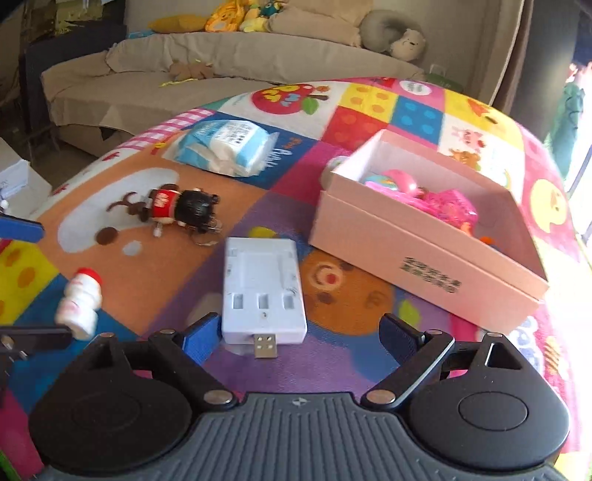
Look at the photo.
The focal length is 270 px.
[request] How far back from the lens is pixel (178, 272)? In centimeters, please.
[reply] 19.0 cm, roughly.
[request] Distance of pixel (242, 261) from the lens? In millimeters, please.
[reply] Maybe 156 mm.
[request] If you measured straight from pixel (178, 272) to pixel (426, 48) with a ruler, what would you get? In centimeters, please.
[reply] It's about 146.1 cm.
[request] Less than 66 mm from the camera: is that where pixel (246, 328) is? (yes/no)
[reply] no
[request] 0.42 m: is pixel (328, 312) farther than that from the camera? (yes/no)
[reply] no
